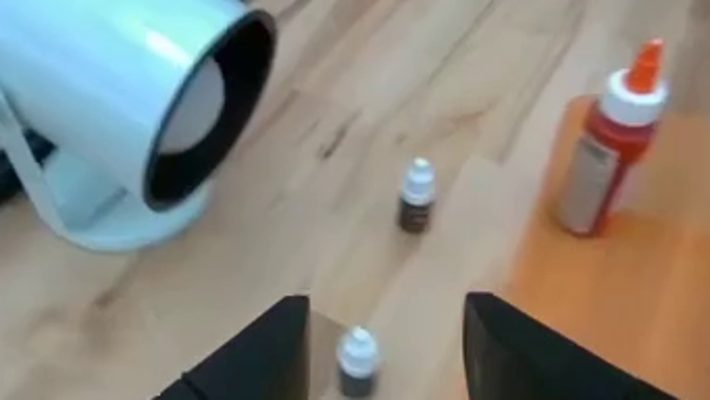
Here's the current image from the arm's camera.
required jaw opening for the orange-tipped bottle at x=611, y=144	3.2 cm.
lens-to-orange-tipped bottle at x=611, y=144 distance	33.3 cm.
